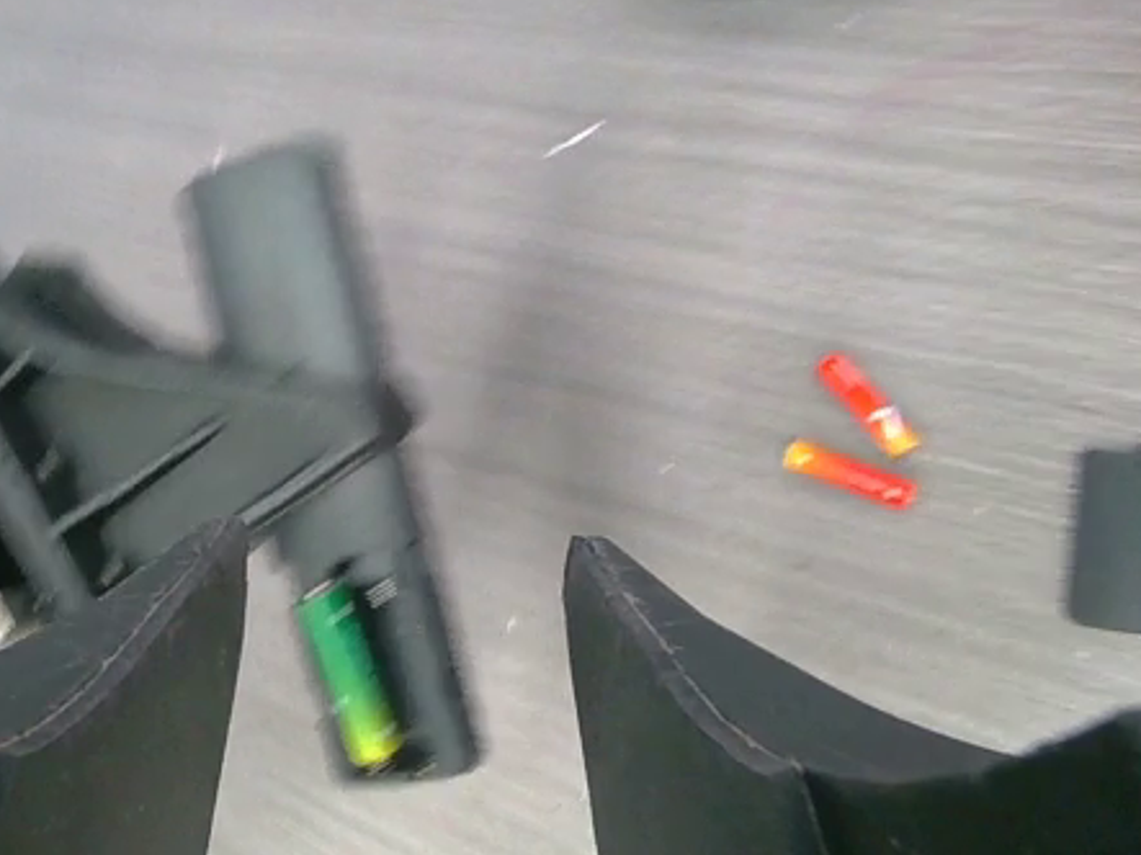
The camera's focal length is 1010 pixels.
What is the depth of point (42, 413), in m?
0.241
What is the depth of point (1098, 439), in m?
0.325
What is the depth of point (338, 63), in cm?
48.3
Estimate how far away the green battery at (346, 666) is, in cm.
23.8
